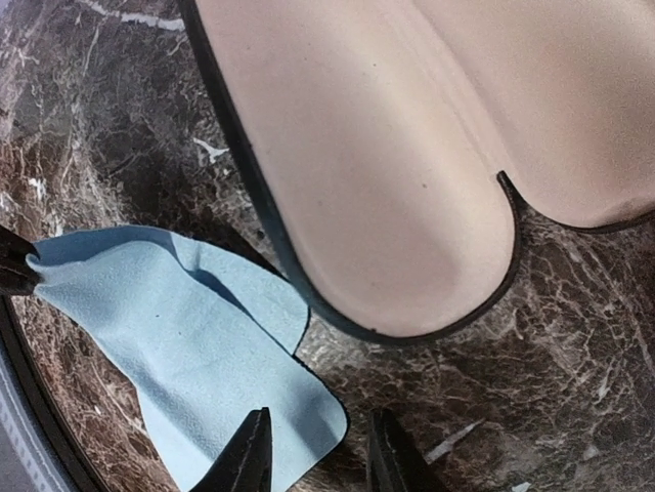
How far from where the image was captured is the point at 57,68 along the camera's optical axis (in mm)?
167

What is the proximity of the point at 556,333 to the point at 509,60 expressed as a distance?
0.075 metres

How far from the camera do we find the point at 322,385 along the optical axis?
102 mm

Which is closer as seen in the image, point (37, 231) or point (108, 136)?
point (108, 136)

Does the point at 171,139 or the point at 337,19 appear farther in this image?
the point at 171,139

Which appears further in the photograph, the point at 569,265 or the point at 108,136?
the point at 108,136

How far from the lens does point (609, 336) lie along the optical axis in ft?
0.242

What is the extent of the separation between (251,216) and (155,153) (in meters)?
0.055

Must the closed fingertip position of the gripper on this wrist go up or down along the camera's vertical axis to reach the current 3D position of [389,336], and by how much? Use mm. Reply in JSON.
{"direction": "up", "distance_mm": 37}

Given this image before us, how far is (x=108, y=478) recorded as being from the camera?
14.0cm

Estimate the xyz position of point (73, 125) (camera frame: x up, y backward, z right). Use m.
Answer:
(0.066, -0.152, -0.134)

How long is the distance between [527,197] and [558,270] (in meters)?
0.024

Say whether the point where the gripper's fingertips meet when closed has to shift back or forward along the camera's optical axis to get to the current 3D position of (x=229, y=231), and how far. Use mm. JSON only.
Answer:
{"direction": "forward", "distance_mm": 20}

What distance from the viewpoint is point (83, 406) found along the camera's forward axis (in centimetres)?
14.5

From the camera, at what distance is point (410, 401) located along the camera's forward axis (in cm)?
9.3

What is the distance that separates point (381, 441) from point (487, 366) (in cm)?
3.6

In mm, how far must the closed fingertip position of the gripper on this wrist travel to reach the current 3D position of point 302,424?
12

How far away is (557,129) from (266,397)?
115mm

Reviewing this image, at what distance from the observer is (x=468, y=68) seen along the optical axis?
0.080 m

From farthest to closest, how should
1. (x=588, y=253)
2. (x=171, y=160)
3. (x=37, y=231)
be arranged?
(x=37, y=231) → (x=171, y=160) → (x=588, y=253)

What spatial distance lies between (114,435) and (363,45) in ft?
0.642

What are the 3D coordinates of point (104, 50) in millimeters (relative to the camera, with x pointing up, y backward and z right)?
(107, -148, -117)

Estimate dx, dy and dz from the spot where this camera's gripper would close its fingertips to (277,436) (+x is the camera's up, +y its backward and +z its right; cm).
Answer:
(-1.2, -1.2, -1.4)

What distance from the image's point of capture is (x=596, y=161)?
61 millimetres

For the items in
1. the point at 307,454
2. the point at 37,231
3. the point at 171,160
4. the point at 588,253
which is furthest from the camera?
the point at 37,231

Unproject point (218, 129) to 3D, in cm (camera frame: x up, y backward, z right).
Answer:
(4.2, -11.7, -3.5)

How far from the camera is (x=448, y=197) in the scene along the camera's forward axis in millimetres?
82
